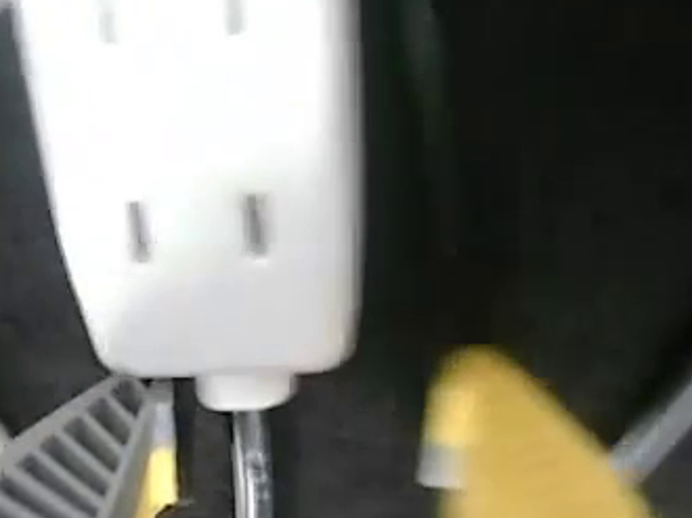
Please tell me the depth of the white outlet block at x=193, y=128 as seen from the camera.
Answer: 4.0 inches.
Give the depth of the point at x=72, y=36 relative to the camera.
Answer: 3.9 inches.
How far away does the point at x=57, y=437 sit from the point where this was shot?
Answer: 4.1 inches.
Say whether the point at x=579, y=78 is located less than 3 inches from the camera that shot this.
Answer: No.
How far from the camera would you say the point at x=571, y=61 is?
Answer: 4.2 inches.
